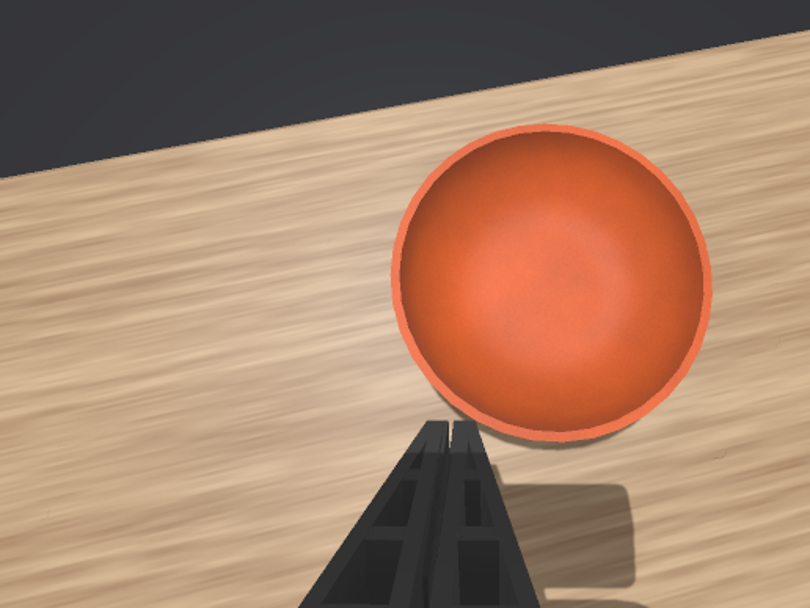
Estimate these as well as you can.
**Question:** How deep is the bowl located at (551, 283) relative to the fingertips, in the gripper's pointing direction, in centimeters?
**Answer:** Something like 12.4 cm.

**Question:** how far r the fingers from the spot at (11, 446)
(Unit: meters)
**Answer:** Approximately 0.195 m.

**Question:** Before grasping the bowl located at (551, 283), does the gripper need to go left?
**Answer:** No.

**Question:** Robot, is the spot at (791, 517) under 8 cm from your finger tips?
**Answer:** No.

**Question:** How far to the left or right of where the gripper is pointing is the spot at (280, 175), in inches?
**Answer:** For the spot at (280, 175): 3.2 in left.

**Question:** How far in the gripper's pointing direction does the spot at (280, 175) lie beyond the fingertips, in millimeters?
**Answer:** Close to 146 mm.

